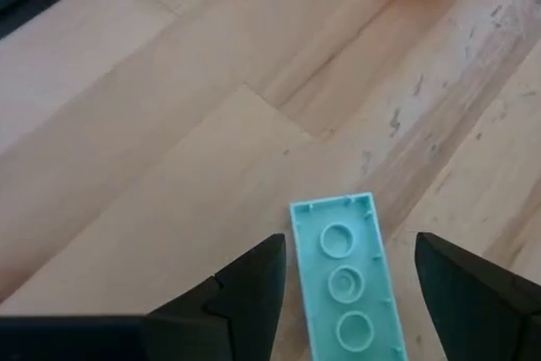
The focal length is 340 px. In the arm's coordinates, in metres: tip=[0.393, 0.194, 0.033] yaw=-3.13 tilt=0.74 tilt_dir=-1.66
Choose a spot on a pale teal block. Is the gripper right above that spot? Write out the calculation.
Pale teal block: at (345, 293)
Where the gripper would land: (343, 253)
Error right in the image ~ 0.001 m
Error up in the image ~ -0.013 m
Image right, in the arm's axes = (cos(yaw), sin(yaw)) = (cos(-3.13), sin(-3.13)) = (-1.000, -0.012)
Image up, in the arm's axes = (-sin(yaw), cos(yaw)) = (0.012, -1.000)
Move = error right * image right + error up * image up = 0.001 * (-1.000, -0.012) + (-0.013) * (0.012, -1.000) = (-0.001, 0.013) m
Goal = tip + move = (0.393, 0.194) + (-0.001, 0.013) = (0.392, 0.207) m
Distance to move = sqrt((-0.001)**2 + 0.013**2) = 0.013 m
Lined up (within 0.02 m)? 0.013 < 0.02, so yes
